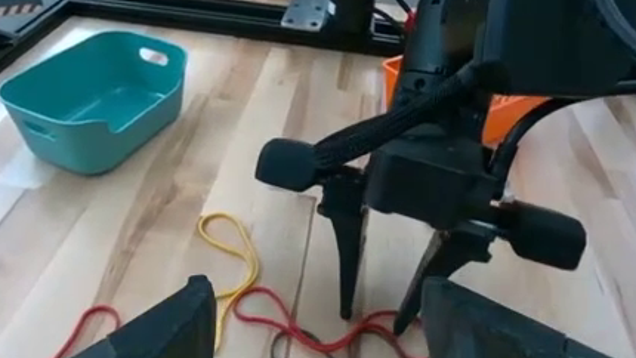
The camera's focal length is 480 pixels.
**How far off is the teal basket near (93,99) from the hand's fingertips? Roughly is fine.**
44 cm

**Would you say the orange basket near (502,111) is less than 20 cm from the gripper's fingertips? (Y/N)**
N

